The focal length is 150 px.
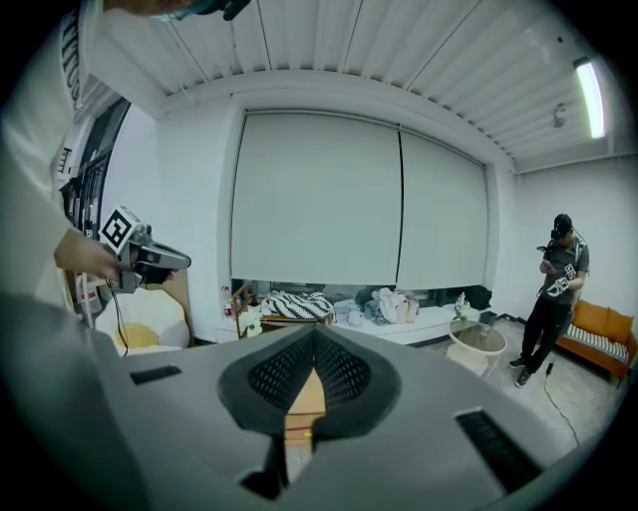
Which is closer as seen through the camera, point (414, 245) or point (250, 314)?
point (250, 314)

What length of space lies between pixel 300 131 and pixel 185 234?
1.520m

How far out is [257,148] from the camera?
1313 mm

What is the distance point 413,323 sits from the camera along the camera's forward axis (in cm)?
137.6

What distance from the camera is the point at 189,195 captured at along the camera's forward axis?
1128 mm

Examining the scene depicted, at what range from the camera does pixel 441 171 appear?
142.9cm

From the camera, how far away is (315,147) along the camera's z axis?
133.8 centimetres

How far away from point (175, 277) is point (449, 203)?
125.12 inches

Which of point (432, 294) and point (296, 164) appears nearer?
point (296, 164)

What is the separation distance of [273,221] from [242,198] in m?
0.397

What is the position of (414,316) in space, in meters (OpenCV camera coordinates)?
(1.014, 0.664, 1.338)

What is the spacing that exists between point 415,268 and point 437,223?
615 millimetres

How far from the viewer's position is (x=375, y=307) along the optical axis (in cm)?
147.8

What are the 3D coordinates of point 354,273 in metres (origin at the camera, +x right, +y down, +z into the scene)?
(0.384, 0.214, 1.485)

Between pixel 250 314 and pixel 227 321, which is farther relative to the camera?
pixel 227 321

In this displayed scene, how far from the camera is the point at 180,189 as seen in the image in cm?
111.5

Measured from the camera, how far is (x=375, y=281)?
150.8cm

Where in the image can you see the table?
(304, 399)
